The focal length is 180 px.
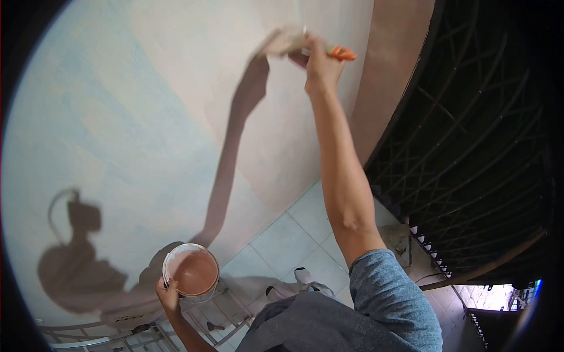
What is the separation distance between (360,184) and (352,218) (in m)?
0.060

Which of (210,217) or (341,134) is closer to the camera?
(341,134)

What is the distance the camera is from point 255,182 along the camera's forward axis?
748mm

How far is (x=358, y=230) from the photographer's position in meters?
0.278

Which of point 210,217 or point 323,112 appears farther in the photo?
point 210,217

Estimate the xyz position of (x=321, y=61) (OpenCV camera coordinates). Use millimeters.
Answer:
(72, -207, 239)

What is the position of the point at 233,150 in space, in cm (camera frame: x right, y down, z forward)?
(-12.8, -10.8, 51.3)

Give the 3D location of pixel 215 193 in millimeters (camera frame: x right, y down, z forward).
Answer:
(-210, 24, 598)

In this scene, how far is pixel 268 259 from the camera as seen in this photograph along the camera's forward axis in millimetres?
1317

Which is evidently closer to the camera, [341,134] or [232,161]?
[341,134]

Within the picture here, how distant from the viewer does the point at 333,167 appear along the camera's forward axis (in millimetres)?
291

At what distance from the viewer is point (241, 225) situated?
964 millimetres

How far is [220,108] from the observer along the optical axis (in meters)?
0.373

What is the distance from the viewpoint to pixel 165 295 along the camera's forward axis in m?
0.370

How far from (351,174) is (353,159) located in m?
0.027

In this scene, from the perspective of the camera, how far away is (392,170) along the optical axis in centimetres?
101.7

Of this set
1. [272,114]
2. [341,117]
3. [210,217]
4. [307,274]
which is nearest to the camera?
[341,117]

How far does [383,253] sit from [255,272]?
1.251 meters

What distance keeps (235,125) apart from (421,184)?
1056mm

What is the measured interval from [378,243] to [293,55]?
37.3cm

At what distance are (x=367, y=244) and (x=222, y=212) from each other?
60.2cm

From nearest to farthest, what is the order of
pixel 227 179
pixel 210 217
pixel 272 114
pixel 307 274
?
pixel 272 114 → pixel 227 179 → pixel 210 217 → pixel 307 274

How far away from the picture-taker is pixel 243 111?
43.5 centimetres
